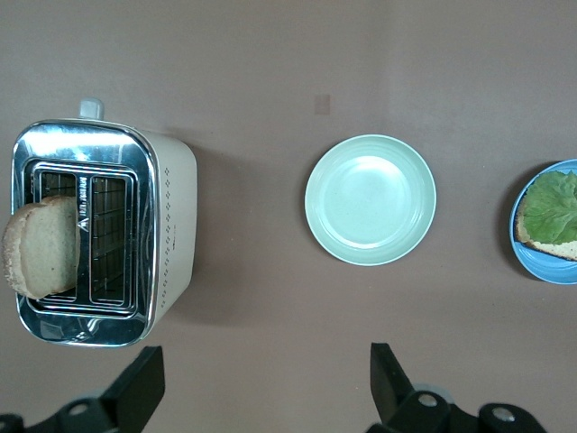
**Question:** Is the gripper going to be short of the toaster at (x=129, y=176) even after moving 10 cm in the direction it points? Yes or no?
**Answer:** Yes

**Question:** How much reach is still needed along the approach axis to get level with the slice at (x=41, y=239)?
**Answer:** Still 18.5 cm.

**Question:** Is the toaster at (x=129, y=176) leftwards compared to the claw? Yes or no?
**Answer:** Yes

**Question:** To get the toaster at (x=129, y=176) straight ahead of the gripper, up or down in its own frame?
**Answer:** It's up.

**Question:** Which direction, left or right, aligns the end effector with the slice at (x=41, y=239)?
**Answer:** left

